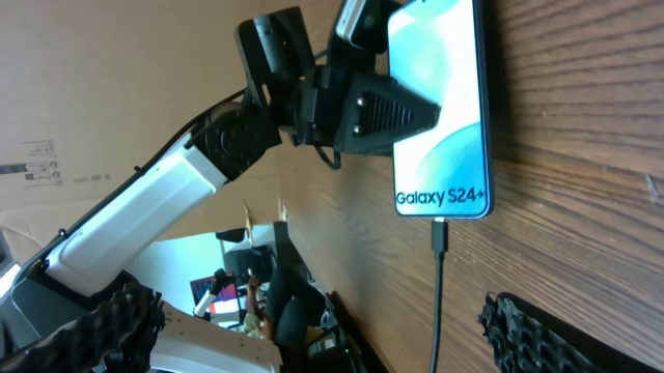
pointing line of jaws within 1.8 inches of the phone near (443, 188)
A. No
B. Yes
A. No
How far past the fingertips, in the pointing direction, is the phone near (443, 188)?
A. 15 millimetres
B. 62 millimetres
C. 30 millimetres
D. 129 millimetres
D. 129 millimetres
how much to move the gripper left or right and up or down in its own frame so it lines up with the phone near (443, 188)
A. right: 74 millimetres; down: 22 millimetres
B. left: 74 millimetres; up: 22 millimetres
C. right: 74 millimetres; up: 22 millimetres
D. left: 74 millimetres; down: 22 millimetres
A. right: 74 millimetres; down: 22 millimetres
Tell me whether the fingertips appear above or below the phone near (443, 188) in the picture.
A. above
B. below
B. below
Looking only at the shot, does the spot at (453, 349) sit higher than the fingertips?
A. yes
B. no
B. no
